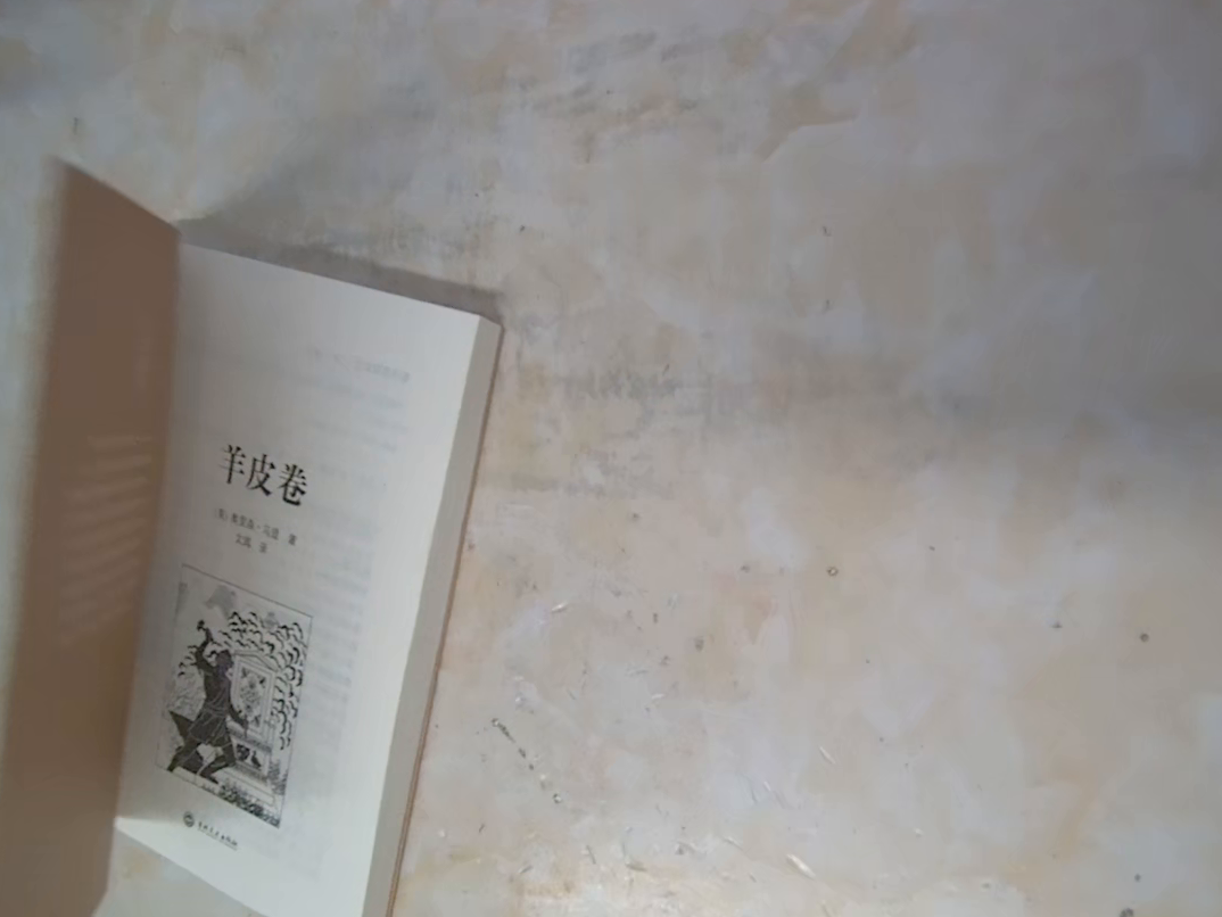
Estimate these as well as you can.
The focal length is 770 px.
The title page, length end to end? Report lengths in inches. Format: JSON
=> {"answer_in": 8.6}
